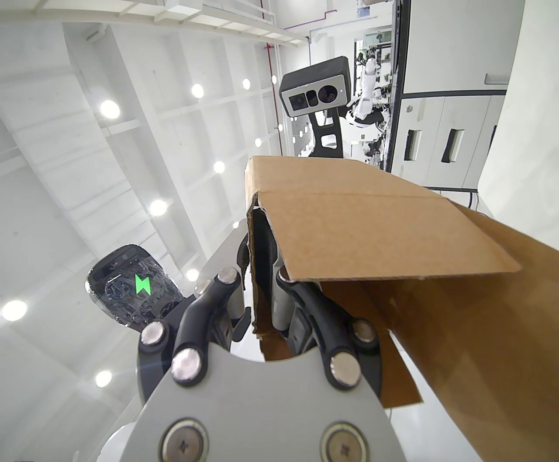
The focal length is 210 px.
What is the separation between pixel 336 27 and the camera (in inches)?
202.57

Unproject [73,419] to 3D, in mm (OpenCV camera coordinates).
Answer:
(-3203, 3168, 2915)

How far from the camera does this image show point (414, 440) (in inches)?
10.35

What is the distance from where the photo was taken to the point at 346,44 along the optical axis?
16.958 ft

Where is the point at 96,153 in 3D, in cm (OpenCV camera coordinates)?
(-301.4, -118.3, 344.8)

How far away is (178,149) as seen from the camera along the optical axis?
159.48 inches

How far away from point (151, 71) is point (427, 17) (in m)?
4.771

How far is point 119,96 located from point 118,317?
4.824 meters

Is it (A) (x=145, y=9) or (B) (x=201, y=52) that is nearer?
(A) (x=145, y=9)

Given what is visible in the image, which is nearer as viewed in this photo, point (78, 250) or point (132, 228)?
point (78, 250)

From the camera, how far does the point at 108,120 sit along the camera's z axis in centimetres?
356.8

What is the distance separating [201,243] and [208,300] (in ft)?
15.086

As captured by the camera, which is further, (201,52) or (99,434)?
(201,52)

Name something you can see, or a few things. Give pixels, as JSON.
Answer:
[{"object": "carton", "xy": [370, 232]}]

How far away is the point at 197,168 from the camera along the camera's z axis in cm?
438.5

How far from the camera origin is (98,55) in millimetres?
3477

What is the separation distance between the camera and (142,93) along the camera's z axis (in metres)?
3.608

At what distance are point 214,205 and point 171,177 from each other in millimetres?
1101
